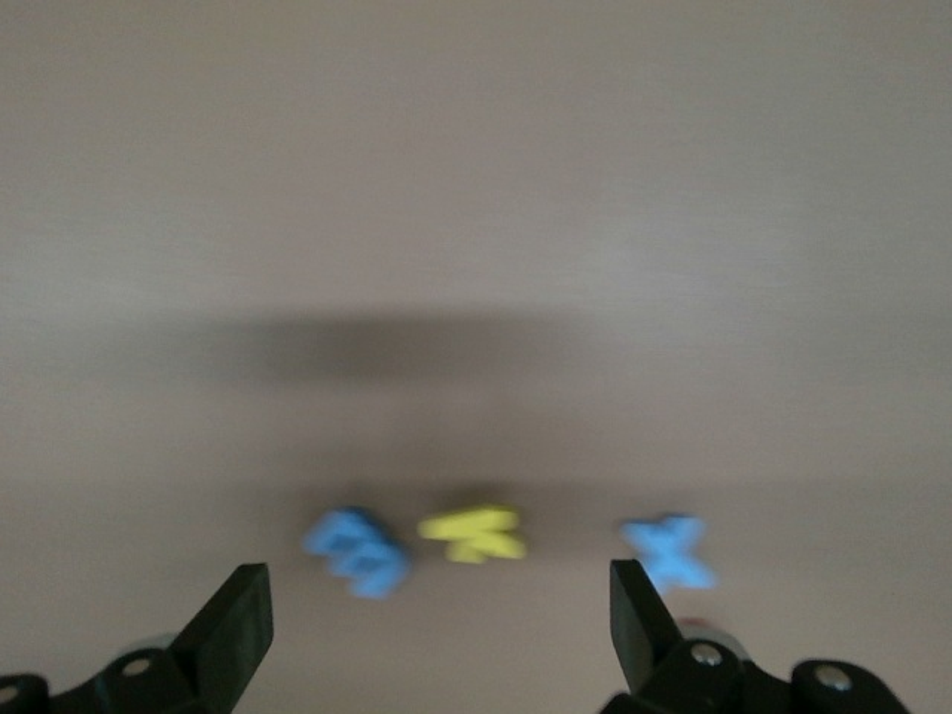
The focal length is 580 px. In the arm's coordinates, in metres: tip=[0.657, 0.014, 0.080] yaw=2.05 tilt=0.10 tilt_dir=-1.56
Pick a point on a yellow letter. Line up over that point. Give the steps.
Yellow letter: pixel (472, 536)
Where the gripper would land: (469, 484)
Gap right in the picture: about 0.001 m
Gap up in the picture: about -0.021 m
Picture right, in the arm's axes = (cos(yaw), sin(yaw)) = (cos(2.05), sin(2.05)) = (-0.461, 0.887)
Picture up, in the arm's axes = (-sin(yaw), cos(yaw)) = (-0.887, -0.461)
Move = gap right * picture right + gap up * picture up = 0.001 * (-0.461, 0.887) + (-0.021) * (-0.887, -0.461) = (0.018, 0.011) m
Target = tip + move = (0.657, 0.014) + (0.018, 0.011) = (0.675, 0.025) m
Distance to move = sqrt(0.018^2 + 0.011^2) = 0.021 m
Lined up before moving (within 0.02 m)? 0.021 >= 0.02, so no
